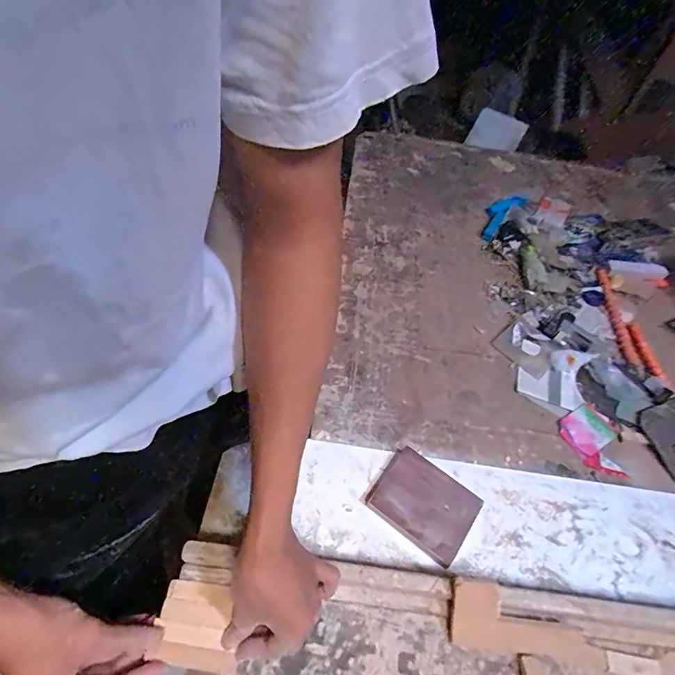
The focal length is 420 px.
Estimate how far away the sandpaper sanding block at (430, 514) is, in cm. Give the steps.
Opposite edges: (380, 474), (466, 537)
Actual size ~ 12.9 cm
Size in the image = sqrt((466 - 380)**2 + (537 - 474)**2) = 107 px
Distance from the camera = focal length * actual size / size in the image = 420 * 12.9 / 107 = 50.6 cm
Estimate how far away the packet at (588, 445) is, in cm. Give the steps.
Opposite edges: (568, 412), (626, 478)
Actual size ~ 12.3 cm
Size in the image = sqrt((626 - 568)**2 + (478 - 412)**2) = 88 px
Distance from the camera = focal length * actual size / size in the image = 420 * 12.3 / 88 = 58.7 cm
